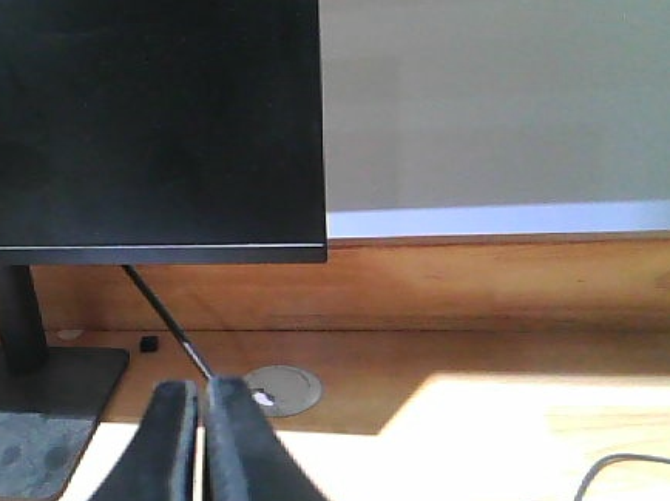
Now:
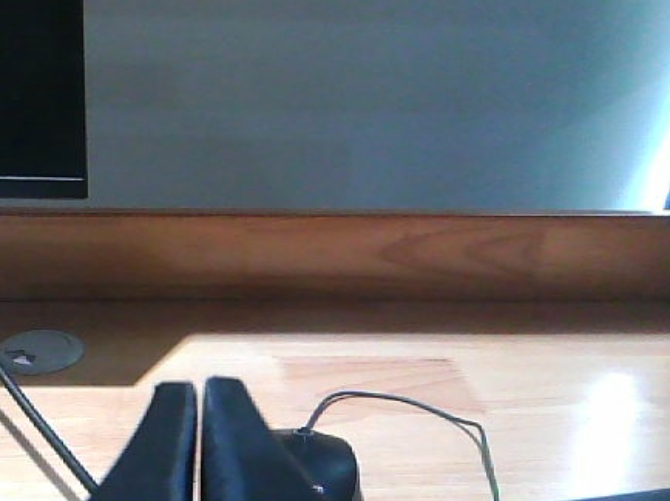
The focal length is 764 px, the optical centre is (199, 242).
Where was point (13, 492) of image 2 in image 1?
out of view
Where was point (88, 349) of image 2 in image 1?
[327, 389]
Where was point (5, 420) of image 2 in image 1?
hidden
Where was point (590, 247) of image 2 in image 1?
out of view
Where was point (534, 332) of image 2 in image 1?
out of view
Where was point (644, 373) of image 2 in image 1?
out of view
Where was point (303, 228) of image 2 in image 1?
[561, 256]
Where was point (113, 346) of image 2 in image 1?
[352, 385]
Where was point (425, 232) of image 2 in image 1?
out of view
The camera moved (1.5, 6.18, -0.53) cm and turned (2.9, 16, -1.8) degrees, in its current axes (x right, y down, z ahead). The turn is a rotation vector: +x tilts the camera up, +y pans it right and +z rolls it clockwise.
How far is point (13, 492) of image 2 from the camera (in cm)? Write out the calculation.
In image 1: out of view, so can't triangulate
Depth by eye ≈ 44.4 cm
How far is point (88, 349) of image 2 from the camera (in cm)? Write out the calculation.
In image 1: (327, 389)
Lens distortion: small
Corrected for the turn = (327, 389) rotated by (-2.9, -16, 1.8) degrees = (107, 429)
Parallax in y = 429 − 349 = 80 px
Pixels from centre = 429 − 242 = 187 px
Depth = (focal length × move down − pixels from centre × move ahead) ÷ parallax = (764 × 6.18 − 187 × (-0.53)) ÷ 80 = (4721.52 − (-99.11)) ÷ 80 = 4820.63 ÷ 80 = 60.3 cm
